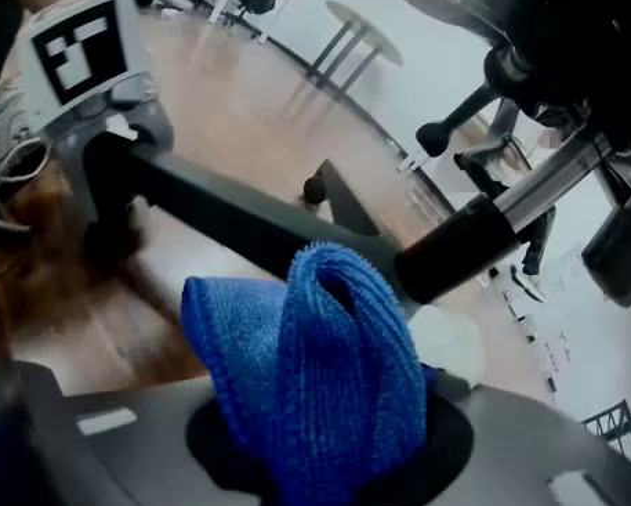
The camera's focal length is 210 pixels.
The 3D distance between the point at (247,75) and the point at (221,259) comes to 1055 mm.
The point at (483,266) lies at roughly 122 mm from the camera.
Behind the point at (220,373), at a greater camera distance, sits the point at (207,144), by 321 mm.
Of the point at (439,75) and the point at (351,165), nearest the camera position is the point at (351,165).
The point at (247,75) appears at a camera distance of 822 mm.
Relative to the camera, the point at (221,259) sits at a depth of 268 mm.
